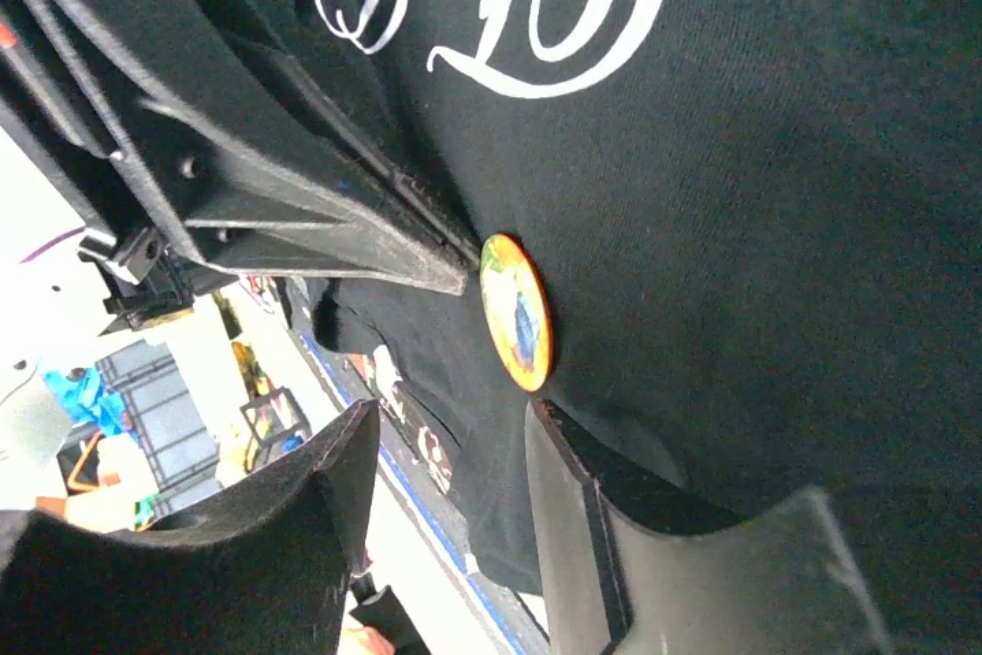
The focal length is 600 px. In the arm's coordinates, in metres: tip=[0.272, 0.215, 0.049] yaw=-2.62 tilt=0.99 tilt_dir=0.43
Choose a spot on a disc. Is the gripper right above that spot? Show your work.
Disc: pixel (512, 298)
Where the gripper would land: (533, 364)
Offset right in the image ≈ -0.014 m
Offset up in the image ≈ 0.012 m
Image right, in the arm's axes = (cos(yaw), sin(yaw)) = (cos(-2.62), sin(-2.62)) = (-0.867, -0.498)
Image up, in the arm's axes = (-sin(yaw), cos(yaw)) = (0.498, -0.867)
Move = offset right · image right + offset up · image up = -0.014 · (-0.867, -0.498) + 0.012 · (0.498, -0.867) = (0.018, -0.003) m
Target = tip + move = (0.272, 0.215) + (0.018, -0.003) = (0.290, 0.212) m
Distance to move = √(0.018² + (-0.003)²) = 0.018 m
Lined up (within 0.02 m)? 0.018 < 0.02, so yes
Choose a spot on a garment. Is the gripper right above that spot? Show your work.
Garment: pixel (762, 200)
Where the gripper would land: (533, 364)
Offset right in the image ≈ 0.038 m
Offset up in the image ≈ 0.072 m
Image right, in the arm's axes = (cos(yaw), sin(yaw)) = (cos(-2.62), sin(-2.62)) = (-0.867, -0.498)
Image up, in the arm's axes = (-sin(yaw), cos(yaw)) = (0.498, -0.867)
Move = offset right · image right + offset up · image up = 0.038 · (-0.867, -0.498) + 0.072 · (0.498, -0.867) = (0.003, -0.081) m
Target = tip + move = (0.272, 0.215) + (0.003, -0.081) = (0.275, 0.134) m
Distance to move = √(0.003² + (-0.081)²) = 0.081 m
Lined up (within 0.02 m)? 0.081 ≥ 0.02, so no
